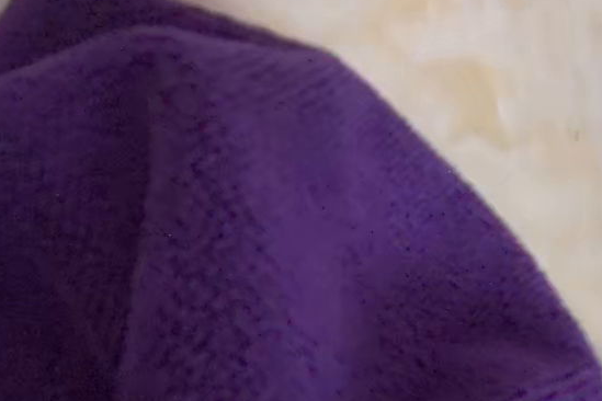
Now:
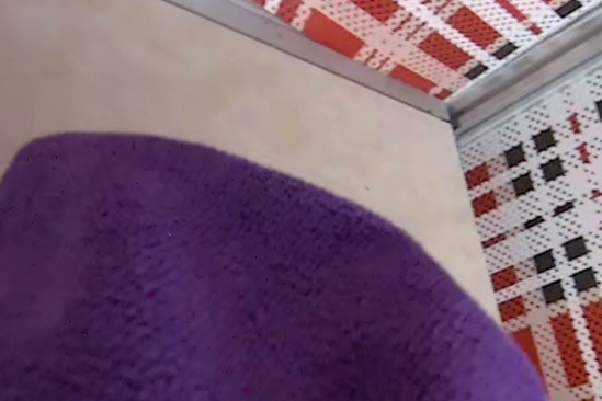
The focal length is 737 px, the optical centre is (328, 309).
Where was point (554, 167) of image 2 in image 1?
out of view
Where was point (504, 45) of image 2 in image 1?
out of view
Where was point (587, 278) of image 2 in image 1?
out of view
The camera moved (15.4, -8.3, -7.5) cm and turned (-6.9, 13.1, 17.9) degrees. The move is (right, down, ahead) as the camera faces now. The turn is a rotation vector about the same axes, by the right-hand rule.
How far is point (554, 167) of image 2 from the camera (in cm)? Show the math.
Match in image 1: out of view, so can't triangulate
Estimated depth ≈ 73.8 cm
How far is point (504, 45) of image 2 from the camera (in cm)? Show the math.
Match in image 1: out of view, so can't triangulate
Estimated depth ≈ 72.0 cm
